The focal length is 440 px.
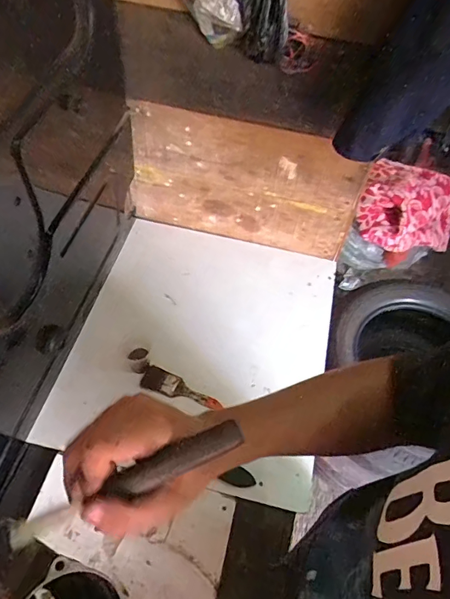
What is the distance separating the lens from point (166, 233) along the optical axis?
1.18m

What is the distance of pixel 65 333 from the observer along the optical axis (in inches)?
34.91

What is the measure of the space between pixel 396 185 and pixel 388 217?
138 millimetres

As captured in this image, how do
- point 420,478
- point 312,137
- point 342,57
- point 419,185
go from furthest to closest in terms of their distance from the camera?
point 419,185 → point 312,137 → point 342,57 → point 420,478

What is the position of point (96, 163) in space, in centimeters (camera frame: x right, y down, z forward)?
(-30.9, -32.6, 105.0)

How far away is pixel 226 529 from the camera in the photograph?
31.05 inches

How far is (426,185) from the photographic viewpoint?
71.21 inches

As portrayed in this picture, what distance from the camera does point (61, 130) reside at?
1.01 m

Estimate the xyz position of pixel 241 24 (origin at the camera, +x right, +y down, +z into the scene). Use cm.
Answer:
(2.6, -44.7, 70.9)

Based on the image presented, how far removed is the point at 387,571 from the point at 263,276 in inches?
33.69

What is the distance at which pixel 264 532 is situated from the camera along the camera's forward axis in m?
0.79

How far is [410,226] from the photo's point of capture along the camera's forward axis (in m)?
1.75

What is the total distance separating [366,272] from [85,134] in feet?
4.43

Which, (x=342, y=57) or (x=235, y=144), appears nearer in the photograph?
(x=342, y=57)

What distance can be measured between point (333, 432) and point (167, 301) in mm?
685

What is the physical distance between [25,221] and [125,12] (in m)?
0.45

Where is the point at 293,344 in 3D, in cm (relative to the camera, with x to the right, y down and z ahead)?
(16.4, 10.7, 105.3)

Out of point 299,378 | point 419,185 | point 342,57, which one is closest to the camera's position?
point 342,57

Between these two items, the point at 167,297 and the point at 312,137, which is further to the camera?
the point at 167,297

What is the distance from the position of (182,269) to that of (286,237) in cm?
27.8

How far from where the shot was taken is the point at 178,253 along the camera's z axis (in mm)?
1130

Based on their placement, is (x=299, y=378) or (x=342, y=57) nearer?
(x=342, y=57)

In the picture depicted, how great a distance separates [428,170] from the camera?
179.4 centimetres
